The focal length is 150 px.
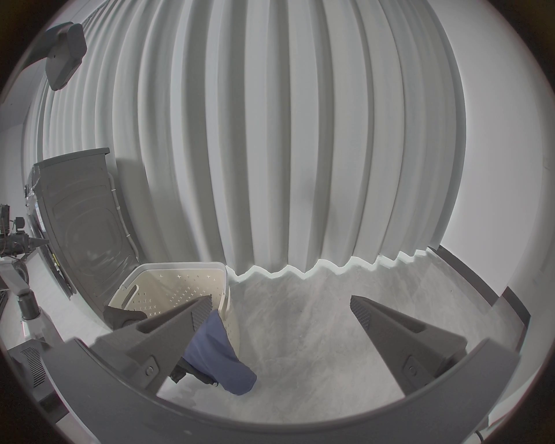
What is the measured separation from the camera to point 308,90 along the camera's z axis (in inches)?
20.09

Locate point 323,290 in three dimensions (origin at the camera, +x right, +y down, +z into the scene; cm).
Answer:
(25.5, 38.5, 77.9)

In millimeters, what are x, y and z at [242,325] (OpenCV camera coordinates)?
(-163, 476, 600)

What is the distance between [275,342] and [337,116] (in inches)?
41.45

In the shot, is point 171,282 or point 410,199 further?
point 410,199

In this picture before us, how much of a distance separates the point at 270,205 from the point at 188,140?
484 millimetres

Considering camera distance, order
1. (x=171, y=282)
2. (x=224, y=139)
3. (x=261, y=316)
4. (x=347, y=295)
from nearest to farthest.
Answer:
1. (x=171, y=282)
2. (x=224, y=139)
3. (x=261, y=316)
4. (x=347, y=295)

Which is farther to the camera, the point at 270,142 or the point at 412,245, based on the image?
the point at 412,245

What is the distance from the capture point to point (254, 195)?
73.3 cm

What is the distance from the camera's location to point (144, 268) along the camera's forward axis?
1.450 feet

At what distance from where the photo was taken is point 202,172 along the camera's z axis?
661 millimetres

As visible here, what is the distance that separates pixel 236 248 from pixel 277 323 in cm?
43.1

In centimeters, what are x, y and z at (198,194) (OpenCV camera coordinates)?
(-38.5, -13.3, 67.5)

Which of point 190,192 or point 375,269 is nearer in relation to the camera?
point 190,192

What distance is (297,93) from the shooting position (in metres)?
0.540

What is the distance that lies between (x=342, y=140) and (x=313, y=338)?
0.911 metres

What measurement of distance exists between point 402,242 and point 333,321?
706 mm

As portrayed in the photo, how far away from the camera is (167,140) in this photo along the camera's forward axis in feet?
1.985

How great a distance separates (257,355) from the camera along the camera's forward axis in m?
0.471

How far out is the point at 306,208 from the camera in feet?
2.403

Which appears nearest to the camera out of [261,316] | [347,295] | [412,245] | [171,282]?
[171,282]

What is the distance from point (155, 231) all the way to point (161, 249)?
128 millimetres

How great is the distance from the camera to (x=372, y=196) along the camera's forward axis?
749mm
